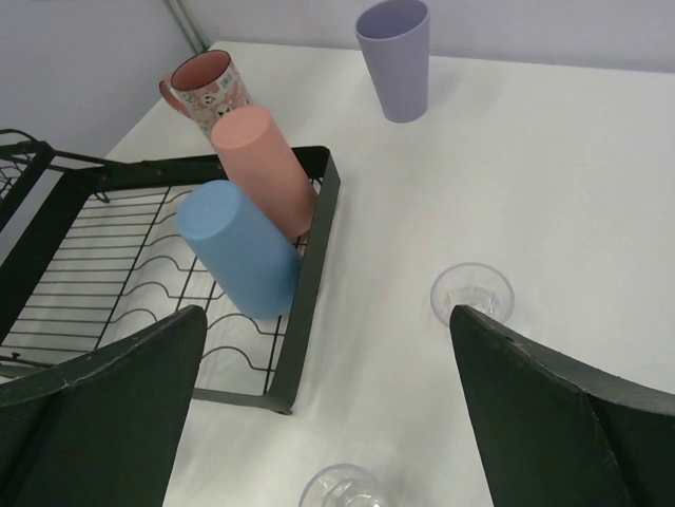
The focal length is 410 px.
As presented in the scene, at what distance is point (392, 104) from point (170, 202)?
32.5 cm

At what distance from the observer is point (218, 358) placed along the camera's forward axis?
1.353 feet

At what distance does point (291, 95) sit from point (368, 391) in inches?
19.07

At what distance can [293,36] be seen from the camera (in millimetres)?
729

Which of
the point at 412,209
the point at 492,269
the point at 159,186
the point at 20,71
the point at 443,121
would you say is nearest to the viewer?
the point at 492,269

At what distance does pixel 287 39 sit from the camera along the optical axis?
74.3cm

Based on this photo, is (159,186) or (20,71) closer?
(159,186)

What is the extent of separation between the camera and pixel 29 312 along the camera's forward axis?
51.8 centimetres

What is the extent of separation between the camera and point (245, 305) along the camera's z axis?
1.302ft

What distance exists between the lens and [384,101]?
1.780 feet

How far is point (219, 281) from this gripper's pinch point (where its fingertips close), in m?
0.25

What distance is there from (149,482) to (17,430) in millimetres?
53

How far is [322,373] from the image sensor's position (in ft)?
1.31

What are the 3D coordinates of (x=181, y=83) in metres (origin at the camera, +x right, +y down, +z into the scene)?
(-0.210, -0.234, 0.555)

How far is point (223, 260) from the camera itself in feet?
1.11

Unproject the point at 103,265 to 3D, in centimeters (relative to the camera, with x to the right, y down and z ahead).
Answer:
(-30.1, 1.1, 52.8)

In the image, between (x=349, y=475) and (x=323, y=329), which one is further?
(x=323, y=329)

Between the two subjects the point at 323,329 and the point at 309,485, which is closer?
the point at 309,485

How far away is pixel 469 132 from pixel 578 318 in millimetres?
265

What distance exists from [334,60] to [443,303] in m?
0.48

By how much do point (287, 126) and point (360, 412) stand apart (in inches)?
16.91

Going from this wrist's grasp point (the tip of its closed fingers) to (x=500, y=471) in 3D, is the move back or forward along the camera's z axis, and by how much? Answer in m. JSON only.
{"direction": "back", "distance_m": 0.042}

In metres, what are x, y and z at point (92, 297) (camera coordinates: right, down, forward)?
(-0.301, 0.049, 0.502)

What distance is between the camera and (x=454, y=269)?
0.42m

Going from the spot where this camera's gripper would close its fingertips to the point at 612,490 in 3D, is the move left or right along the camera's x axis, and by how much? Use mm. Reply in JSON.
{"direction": "right", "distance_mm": 49}

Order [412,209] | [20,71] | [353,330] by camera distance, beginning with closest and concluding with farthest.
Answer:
[353,330], [412,209], [20,71]

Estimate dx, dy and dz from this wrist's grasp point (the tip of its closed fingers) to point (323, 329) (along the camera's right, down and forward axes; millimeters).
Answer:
(-11, 53, 275)
